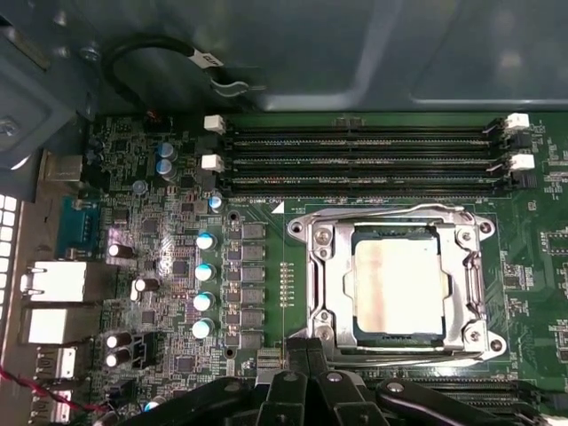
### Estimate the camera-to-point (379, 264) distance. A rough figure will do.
About 17 centimetres.

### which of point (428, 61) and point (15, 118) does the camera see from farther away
Point (428, 61).

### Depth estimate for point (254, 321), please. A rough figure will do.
About 16 centimetres.

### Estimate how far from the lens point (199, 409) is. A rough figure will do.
About 9 centimetres.

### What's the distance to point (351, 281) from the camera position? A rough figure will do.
About 17 centimetres.

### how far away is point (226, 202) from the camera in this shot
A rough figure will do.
About 18 centimetres.

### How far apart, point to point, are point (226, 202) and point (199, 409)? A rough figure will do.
About 10 centimetres.

